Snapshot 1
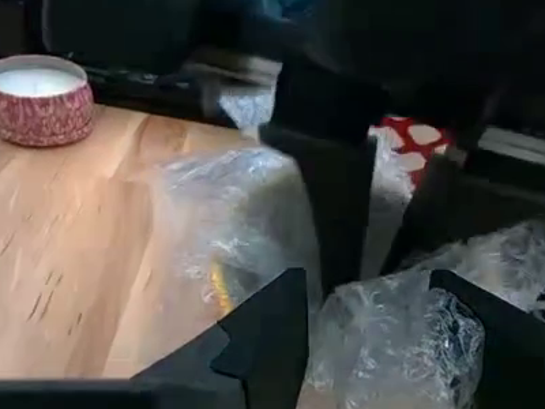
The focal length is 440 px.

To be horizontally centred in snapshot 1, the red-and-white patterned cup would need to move right.
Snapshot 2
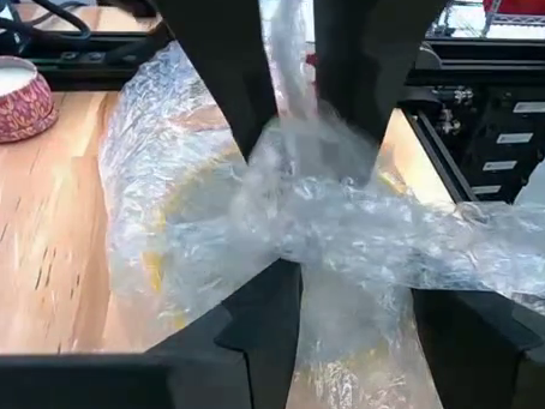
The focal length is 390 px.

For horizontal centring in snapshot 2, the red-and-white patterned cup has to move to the right.
